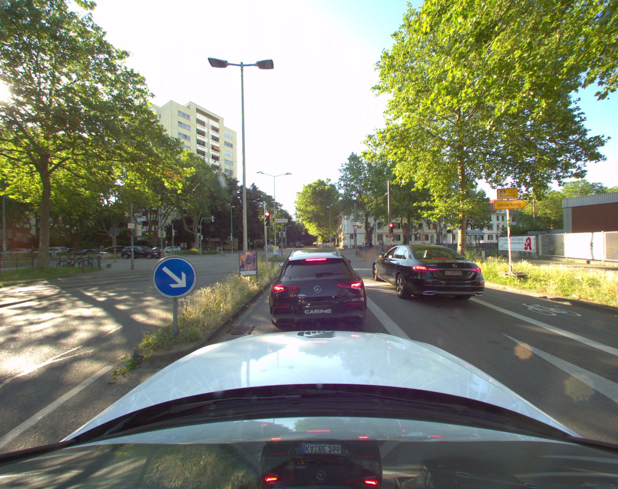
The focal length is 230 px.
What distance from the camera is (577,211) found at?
19.9m

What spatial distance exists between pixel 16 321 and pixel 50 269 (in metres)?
12.2

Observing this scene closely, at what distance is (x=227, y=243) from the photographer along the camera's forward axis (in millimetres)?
64338

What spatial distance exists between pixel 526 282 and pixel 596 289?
4.83 ft

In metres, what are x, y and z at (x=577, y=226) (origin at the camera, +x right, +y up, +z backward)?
(22.72, 1.38, -19.87)

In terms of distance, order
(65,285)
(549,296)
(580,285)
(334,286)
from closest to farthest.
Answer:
(334,286), (549,296), (580,285), (65,285)

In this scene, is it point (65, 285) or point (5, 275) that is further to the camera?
point (5, 275)

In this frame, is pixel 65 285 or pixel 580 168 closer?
pixel 65 285

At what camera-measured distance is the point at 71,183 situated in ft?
52.3

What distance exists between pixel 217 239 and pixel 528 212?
281 feet

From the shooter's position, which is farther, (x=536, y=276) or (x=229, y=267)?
(x=229, y=267)

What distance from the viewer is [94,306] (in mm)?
6357

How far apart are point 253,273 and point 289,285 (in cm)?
502

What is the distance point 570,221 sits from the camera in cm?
2024

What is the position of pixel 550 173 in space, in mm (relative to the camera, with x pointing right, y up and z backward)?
(13587, 3897, -13236)

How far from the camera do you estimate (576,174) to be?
12114 millimetres

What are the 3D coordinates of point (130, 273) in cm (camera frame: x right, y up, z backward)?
(-1091, -181, -1381)

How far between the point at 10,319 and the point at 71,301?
5.66 ft

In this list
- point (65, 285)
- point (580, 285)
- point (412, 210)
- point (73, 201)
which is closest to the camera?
point (580, 285)

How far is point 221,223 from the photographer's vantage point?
176 ft

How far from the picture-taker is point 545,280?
801 centimetres

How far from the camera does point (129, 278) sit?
11947mm

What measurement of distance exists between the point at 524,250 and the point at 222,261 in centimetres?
2645
